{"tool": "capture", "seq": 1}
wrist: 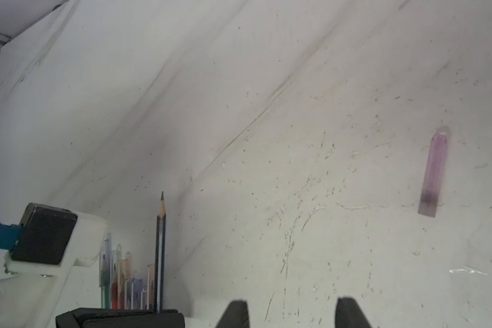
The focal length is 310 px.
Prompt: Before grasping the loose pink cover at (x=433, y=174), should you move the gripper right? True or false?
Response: true

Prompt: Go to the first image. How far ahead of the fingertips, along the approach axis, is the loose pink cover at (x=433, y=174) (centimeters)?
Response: about 10.0 centimetres

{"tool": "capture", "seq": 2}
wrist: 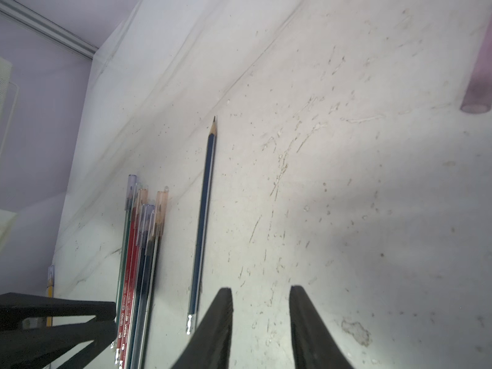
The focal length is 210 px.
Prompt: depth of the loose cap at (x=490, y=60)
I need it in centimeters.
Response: about 9.4 centimetres

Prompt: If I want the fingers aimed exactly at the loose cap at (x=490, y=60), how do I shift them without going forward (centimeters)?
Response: 10.5 centimetres to the right, 9.1 centimetres up

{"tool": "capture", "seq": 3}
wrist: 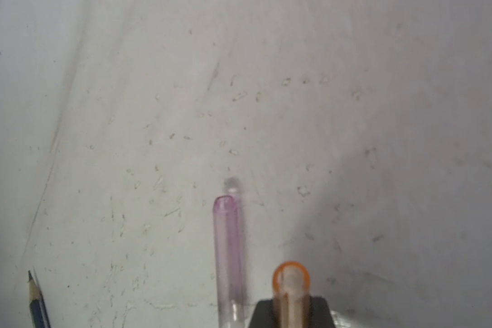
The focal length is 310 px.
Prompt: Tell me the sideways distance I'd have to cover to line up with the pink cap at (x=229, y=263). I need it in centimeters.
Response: 2.3 centimetres to the left

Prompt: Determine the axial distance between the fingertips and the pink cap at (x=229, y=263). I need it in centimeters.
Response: about 2.1 centimetres

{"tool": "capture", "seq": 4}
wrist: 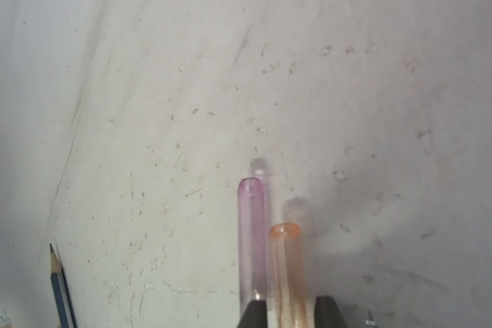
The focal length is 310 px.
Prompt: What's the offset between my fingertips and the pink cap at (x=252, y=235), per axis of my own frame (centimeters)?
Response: 1.3 centimetres to the left, 1.3 centimetres up, 1.9 centimetres forward

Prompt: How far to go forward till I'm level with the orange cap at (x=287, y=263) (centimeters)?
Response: about 1.0 centimetres

